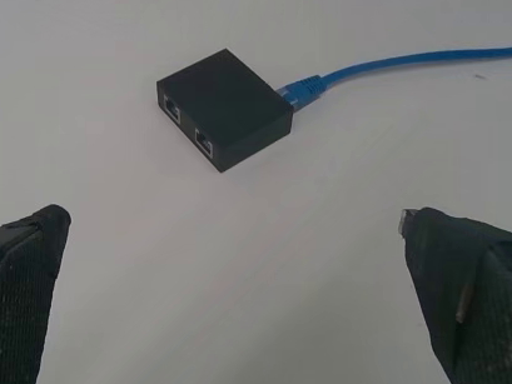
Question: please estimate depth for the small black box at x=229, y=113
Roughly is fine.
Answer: 24 cm

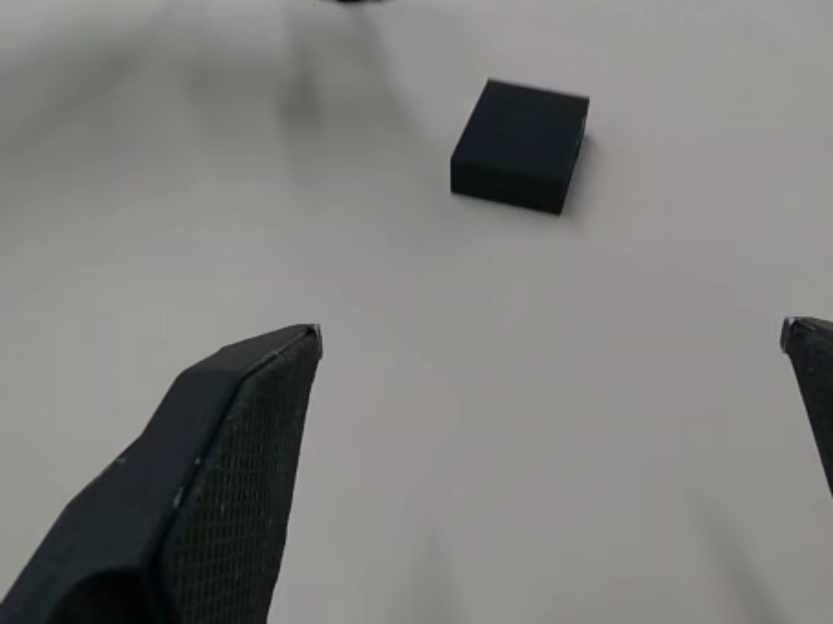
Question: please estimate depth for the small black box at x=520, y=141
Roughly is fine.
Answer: 28 cm

